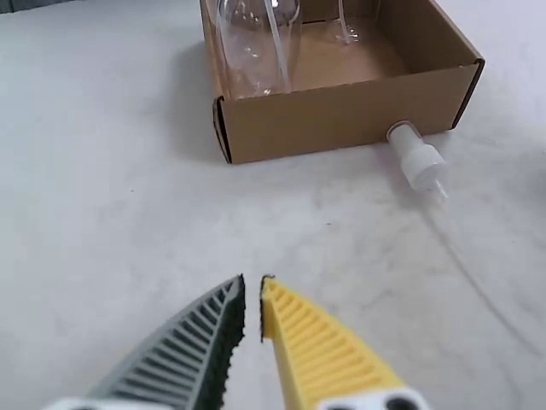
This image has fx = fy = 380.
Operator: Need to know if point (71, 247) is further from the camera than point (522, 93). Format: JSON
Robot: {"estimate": false}
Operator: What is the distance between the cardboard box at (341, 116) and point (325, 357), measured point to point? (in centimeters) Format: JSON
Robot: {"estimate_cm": 17.0}
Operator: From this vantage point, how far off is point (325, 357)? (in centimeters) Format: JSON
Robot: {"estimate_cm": 9.6}
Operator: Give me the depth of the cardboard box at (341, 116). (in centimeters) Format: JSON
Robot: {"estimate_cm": 23.6}
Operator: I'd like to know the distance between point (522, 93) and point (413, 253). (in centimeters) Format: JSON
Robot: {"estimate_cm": 15.6}
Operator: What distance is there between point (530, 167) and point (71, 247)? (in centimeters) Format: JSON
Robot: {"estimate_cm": 27.6}
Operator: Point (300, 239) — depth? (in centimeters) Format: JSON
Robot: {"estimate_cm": 21.7}
